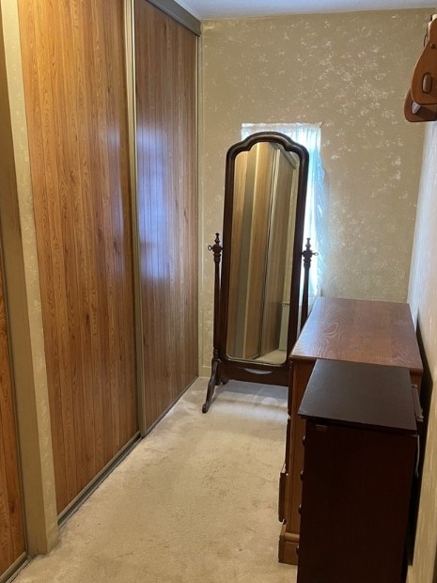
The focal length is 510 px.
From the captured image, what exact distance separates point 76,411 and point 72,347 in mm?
288

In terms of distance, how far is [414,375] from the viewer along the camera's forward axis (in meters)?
1.58

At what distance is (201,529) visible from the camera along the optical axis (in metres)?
2.10

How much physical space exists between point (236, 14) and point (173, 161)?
38.7 inches

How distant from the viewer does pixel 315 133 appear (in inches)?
126

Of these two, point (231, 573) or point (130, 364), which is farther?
point (130, 364)

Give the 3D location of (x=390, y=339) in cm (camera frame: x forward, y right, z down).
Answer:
(189, 64, 18)

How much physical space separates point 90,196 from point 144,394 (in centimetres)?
116

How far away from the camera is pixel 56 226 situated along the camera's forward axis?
78.6 inches

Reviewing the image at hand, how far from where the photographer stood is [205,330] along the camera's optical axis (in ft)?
12.0

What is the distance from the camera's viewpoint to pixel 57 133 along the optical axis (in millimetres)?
1980

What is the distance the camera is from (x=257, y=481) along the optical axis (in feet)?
8.07

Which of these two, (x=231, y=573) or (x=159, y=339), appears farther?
(x=159, y=339)

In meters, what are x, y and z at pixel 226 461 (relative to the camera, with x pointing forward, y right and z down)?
(2.64, 0.04, 0.89)

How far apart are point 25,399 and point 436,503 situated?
4.54 ft

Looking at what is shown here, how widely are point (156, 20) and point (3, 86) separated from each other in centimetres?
137

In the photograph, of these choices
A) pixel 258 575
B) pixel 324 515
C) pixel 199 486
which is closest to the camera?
pixel 324 515

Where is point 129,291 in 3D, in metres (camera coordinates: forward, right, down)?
(2.62, -0.46, 0.00)

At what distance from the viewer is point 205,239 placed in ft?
11.6

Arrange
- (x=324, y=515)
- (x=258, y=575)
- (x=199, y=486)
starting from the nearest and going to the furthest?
(x=324, y=515) < (x=258, y=575) < (x=199, y=486)

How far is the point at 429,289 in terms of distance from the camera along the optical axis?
6.29 feet

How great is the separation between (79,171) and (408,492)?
1.71m
